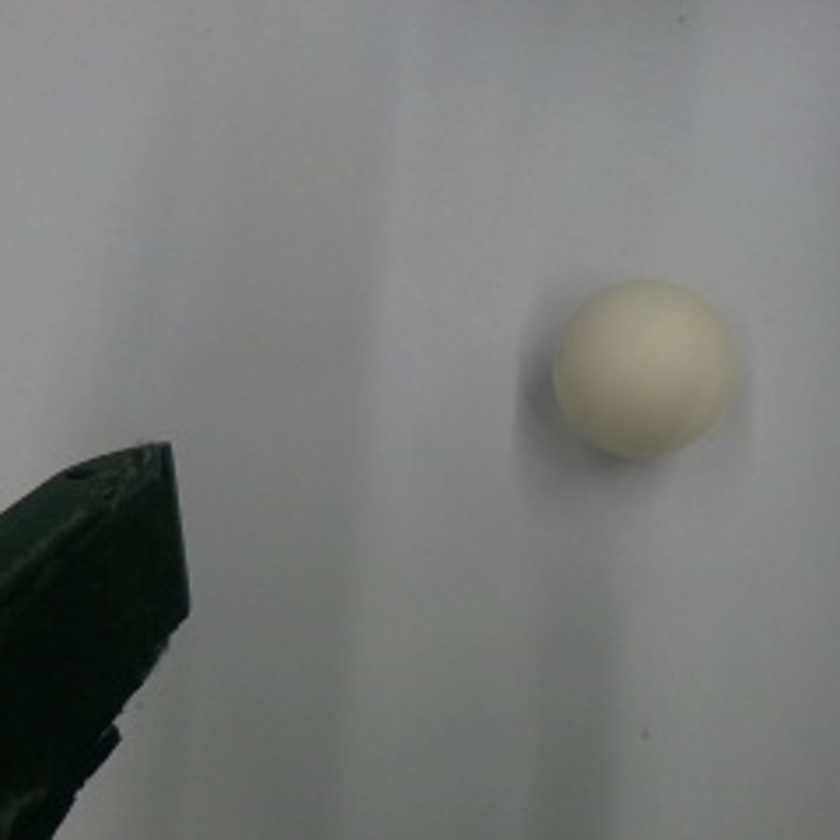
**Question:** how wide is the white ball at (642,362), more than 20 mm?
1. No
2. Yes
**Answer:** 2. Yes

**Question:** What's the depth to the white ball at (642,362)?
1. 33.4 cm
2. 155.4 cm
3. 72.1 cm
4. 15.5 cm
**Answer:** 4. 15.5 cm

